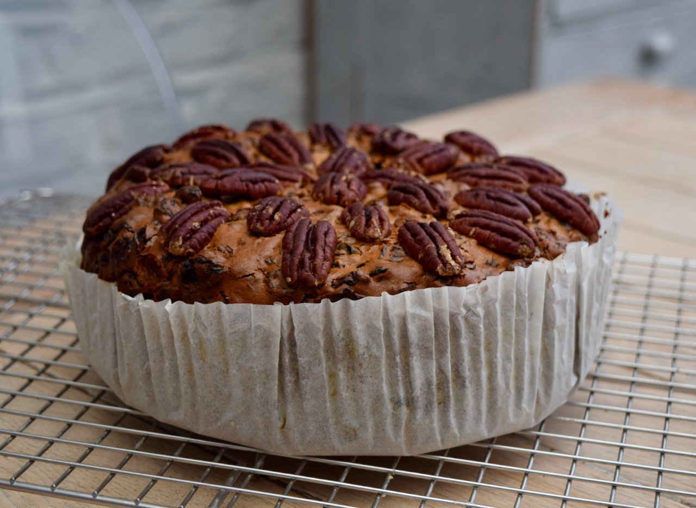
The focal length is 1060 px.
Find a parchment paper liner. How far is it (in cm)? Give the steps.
Location: (357, 355)
Endpoints: (94, 367), (599, 338)
Size in the image = sqrt((599 - 94)^2 + (367 - 338)^2) = 506 px
Actual size ≈ 17.7 cm
Distance = focal length * actual size / size in the image = 1060 * 17.7 / 506 = 37.1 cm
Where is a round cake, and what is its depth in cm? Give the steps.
Location: (325, 214)
Endpoints: (85, 224), (589, 206)
Size in the image = sqrt((589 - 85)^2 + (224 - 206)^2) = 504 px
Actual size ≈ 18.9 cm
Distance = focal length * actual size / size in the image = 1060 * 18.9 / 504 = 39.8 cm
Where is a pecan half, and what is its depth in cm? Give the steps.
Location: (496, 231)
Endpoints: (454, 217), (536, 246)
Size in the image = sqrt((536 - 454)^2 + (246 - 217)^2) = 87 px
Actual size ≈ 3.2 cm
Distance = focal length * actual size / size in the image = 1060 * 3.2 / 87 = 39.0 cm
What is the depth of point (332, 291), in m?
0.366
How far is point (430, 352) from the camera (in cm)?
36.6
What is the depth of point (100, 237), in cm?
40.9
